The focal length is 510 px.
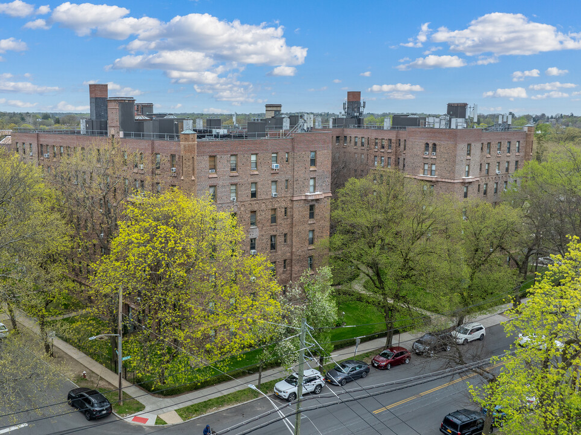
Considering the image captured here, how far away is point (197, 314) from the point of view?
32.7m

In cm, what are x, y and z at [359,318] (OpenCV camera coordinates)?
(664, 975, 4958)

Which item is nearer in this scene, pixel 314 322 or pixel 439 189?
pixel 314 322

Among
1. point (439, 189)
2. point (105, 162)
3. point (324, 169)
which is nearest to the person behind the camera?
point (105, 162)

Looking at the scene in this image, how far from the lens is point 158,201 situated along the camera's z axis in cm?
3575

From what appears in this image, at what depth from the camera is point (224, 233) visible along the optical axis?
35156 mm

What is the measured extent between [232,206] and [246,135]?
989cm

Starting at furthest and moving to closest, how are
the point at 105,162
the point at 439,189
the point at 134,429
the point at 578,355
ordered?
the point at 439,189
the point at 105,162
the point at 134,429
the point at 578,355

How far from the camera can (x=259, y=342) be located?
39.7 m

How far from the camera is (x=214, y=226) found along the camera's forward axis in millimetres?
35838

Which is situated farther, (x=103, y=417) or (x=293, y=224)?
(x=293, y=224)

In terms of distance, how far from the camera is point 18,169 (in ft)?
120

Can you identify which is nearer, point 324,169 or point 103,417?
point 103,417

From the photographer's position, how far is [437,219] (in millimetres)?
42840

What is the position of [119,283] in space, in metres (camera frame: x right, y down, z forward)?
(-10.76, 4.13, 32.14)

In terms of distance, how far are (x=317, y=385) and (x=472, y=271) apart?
16.8m

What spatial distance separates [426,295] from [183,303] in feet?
62.6

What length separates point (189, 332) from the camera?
1259 inches

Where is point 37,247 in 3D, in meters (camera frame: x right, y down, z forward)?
(-18.66, 2.21, 37.59)

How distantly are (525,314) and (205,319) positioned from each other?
63.5 ft

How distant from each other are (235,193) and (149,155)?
28.5ft

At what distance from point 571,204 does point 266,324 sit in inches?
1324

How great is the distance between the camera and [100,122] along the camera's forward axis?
57317 mm
